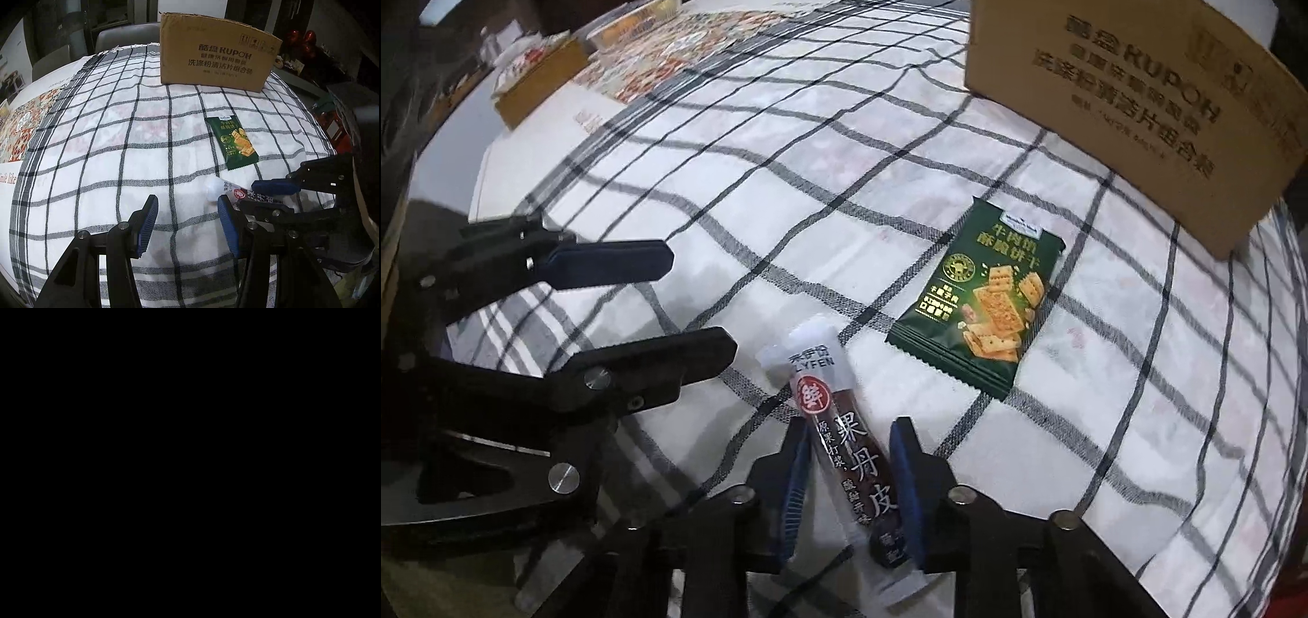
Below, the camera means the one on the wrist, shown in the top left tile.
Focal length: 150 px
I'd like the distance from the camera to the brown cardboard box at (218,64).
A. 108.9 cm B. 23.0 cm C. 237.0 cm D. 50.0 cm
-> B
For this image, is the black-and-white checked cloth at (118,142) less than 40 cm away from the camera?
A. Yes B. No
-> A
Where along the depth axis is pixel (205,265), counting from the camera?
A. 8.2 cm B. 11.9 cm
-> B
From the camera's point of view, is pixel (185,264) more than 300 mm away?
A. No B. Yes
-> A
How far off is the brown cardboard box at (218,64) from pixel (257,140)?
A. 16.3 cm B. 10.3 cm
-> A
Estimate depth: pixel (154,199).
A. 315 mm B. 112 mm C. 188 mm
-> B
